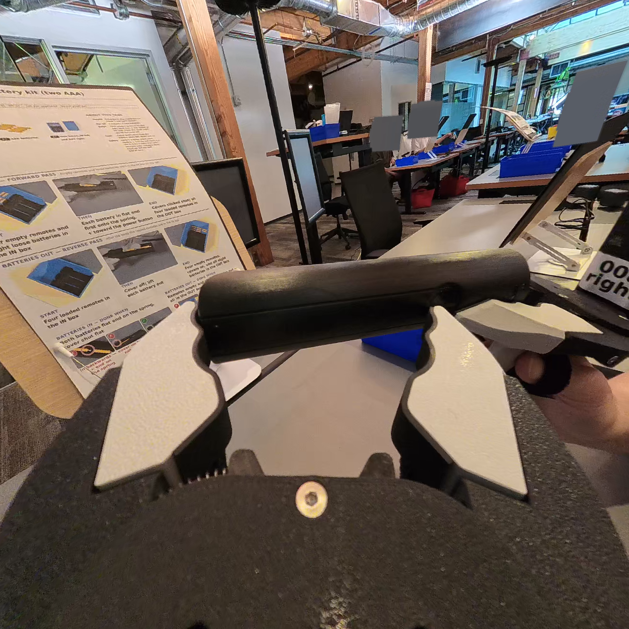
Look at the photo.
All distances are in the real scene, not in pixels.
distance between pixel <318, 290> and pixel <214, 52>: 3.4 metres.
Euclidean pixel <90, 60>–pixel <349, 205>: 3.8 metres.
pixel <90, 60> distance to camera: 2.9 metres.
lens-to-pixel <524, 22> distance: 4.5 metres.
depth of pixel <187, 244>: 0.4 metres.
